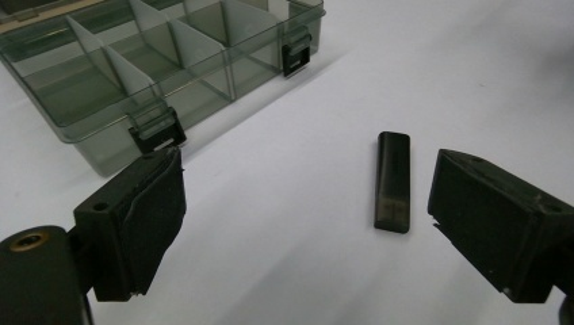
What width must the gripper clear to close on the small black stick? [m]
0.017 metres
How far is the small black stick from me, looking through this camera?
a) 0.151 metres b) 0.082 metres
a)
